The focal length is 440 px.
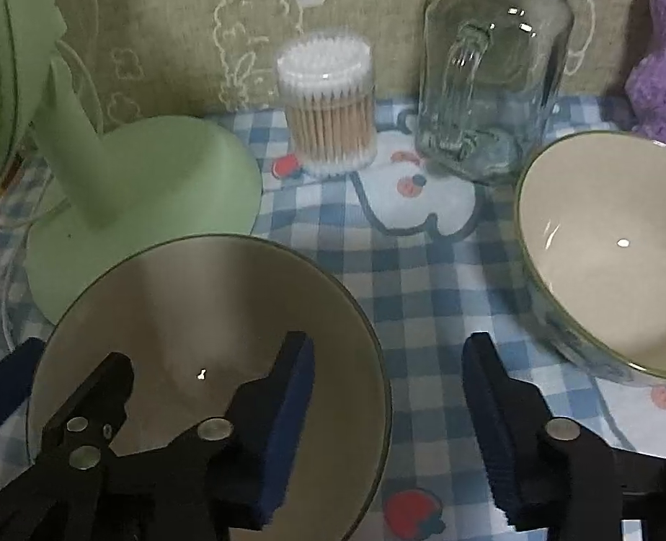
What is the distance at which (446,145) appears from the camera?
0.23 m

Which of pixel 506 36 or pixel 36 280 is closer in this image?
pixel 506 36

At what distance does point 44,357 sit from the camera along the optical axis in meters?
0.14

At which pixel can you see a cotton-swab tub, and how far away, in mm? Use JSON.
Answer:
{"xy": [326, 112], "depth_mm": 227}

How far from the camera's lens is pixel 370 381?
0.408ft

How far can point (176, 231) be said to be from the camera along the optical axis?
9.04 inches

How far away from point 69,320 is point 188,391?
5.5 centimetres

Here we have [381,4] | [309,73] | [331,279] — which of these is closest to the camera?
[331,279]

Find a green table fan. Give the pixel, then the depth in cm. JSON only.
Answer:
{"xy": [138, 184], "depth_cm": 25.0}

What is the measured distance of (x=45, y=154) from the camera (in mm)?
198

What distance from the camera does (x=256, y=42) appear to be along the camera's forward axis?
0.880 ft

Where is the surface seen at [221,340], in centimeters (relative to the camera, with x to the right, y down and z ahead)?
(-4.3, 2.7, 16.7)

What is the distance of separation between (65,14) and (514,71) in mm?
301

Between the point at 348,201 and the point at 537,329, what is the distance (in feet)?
0.41

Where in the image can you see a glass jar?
(499,63)

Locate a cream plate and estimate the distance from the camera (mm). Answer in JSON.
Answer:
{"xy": [203, 308], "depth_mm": 164}

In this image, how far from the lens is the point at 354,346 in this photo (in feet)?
0.43

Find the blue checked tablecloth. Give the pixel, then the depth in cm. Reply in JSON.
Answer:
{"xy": [432, 284], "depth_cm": 21.6}

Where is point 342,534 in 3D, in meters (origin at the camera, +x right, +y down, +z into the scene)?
(0.001, 0.067, 0.099)

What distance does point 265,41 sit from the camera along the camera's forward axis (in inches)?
10.55

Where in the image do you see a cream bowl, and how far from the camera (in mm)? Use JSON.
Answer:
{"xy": [643, 256], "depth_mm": 175}

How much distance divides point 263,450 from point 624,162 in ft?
0.63

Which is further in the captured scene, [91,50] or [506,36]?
[91,50]
